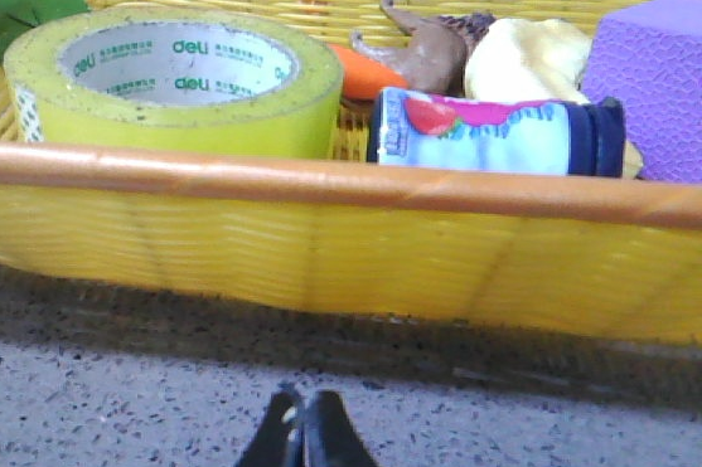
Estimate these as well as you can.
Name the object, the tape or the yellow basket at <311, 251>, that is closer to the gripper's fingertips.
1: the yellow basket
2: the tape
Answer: 1
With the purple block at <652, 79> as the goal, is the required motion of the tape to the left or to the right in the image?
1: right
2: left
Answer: 1
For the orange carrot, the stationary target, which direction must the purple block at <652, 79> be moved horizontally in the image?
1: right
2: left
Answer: 2
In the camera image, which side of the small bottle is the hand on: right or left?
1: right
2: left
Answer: 2
